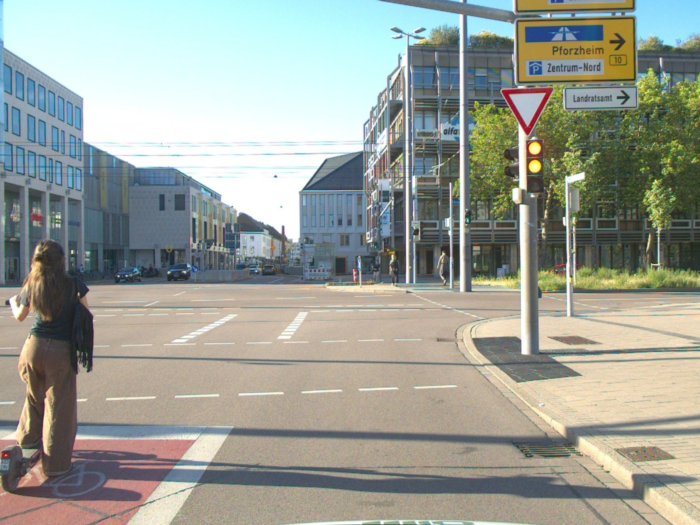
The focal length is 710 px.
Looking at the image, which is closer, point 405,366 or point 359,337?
point 405,366

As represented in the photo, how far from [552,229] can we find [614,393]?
62.3 meters

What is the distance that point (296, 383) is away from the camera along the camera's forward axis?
8.72 m

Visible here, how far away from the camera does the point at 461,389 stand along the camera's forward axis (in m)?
8.30

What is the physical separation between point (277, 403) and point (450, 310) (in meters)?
13.4

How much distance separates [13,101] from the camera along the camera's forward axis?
69286 millimetres

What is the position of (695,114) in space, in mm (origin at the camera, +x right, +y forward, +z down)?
(27481, 54990, -11186)

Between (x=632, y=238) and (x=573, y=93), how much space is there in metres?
62.3

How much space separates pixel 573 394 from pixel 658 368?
2047 mm

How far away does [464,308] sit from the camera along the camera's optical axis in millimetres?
21231

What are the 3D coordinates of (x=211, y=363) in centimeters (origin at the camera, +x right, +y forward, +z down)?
(-199, 1029, 139)

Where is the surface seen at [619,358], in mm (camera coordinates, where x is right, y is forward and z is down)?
(3941, 10181, 1348)

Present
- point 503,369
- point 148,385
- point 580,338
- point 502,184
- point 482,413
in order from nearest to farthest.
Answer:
point 482,413 → point 148,385 → point 503,369 → point 580,338 → point 502,184

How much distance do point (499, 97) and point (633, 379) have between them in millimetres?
4741

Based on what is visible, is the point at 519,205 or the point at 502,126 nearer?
the point at 502,126

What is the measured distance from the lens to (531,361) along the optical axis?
10.3 meters

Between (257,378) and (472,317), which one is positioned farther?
(472,317)

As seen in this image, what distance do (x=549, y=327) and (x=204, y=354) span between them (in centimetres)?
750

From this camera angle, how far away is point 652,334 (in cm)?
1324

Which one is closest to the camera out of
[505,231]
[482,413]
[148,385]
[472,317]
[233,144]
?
[482,413]

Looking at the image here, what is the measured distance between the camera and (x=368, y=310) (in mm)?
20500

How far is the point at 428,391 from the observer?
8.14m

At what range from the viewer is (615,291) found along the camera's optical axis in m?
29.0
